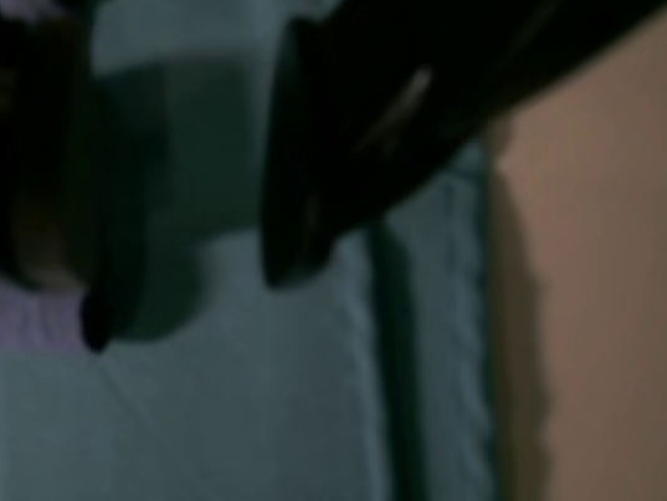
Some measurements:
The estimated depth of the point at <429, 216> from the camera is 7.2 in.
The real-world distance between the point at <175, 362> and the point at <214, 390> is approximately 0.6 in.
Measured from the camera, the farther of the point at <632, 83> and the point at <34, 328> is the point at <34, 328>.
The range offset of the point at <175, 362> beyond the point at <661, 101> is 1.5 in.
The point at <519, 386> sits 7.1 in from the camera.
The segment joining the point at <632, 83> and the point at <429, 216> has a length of 2.1 in.
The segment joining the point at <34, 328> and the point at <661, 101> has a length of 7.8 in.
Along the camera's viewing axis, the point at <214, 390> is 8.0 in out.
